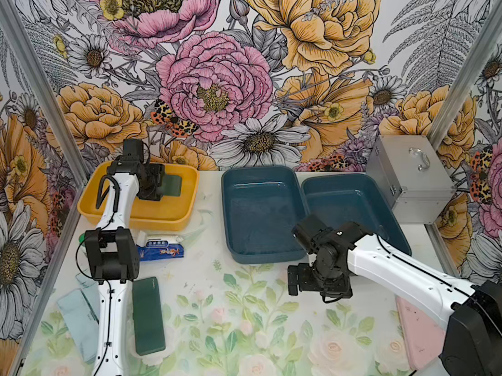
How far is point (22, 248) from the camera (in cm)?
91.9
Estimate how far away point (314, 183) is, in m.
1.131
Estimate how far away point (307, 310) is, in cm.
92.3
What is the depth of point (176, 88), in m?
1.026
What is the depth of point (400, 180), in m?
1.010
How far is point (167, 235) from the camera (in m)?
1.036
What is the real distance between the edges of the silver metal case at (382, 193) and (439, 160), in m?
0.198
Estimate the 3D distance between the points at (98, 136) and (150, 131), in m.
0.178
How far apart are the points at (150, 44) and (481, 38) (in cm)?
86.3
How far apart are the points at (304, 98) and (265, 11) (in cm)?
27.9
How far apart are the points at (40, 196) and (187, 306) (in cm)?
54.0
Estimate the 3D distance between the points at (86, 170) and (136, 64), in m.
0.474
